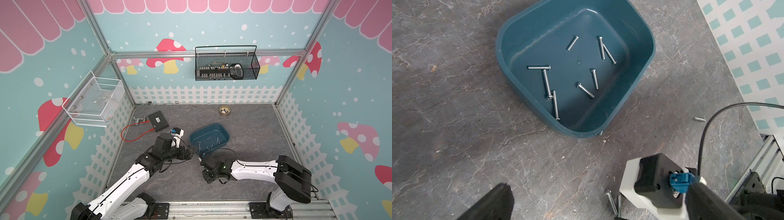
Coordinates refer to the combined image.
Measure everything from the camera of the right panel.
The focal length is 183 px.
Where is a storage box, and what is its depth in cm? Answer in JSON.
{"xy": [616, 3], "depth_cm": 33.6}
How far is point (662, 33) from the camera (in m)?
0.465
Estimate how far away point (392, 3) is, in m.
0.212
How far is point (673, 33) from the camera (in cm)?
48.9
